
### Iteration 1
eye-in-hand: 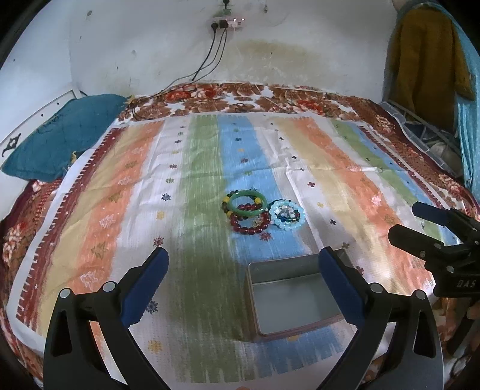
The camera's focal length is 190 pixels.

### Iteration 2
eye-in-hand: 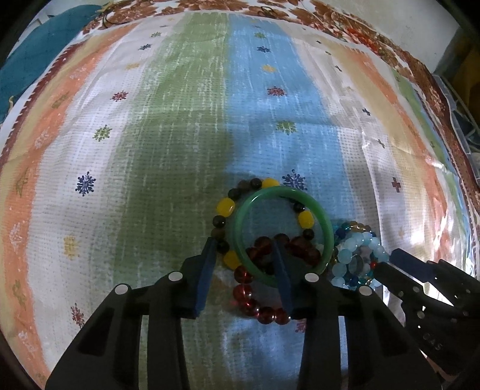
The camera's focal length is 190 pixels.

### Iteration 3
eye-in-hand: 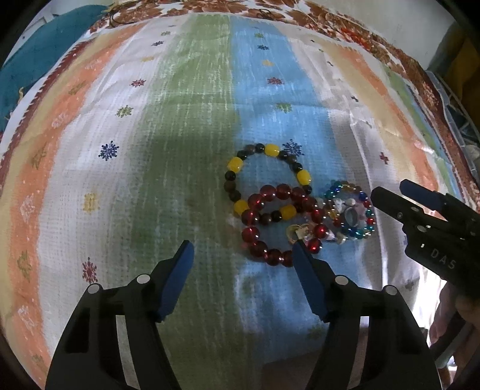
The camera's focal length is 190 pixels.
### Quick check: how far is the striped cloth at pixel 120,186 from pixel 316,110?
About 23.2 centimeters apart.

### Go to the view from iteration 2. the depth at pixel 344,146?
I'd estimate 17.1 centimeters.

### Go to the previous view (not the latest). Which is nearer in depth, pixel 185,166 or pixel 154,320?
The closer one is pixel 154,320.

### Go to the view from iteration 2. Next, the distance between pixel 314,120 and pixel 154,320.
Roughly 21.2 centimeters in a straight line.

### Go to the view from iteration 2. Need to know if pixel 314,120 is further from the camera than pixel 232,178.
yes

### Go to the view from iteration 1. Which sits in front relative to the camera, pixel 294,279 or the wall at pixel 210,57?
Pixel 294,279, it seems.

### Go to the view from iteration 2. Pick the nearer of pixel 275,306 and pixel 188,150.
Pixel 275,306, by the look of it.

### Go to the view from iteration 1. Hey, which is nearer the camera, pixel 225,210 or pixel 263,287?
Pixel 263,287 is in front.

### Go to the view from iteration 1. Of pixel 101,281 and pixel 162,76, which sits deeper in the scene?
Farther: pixel 162,76

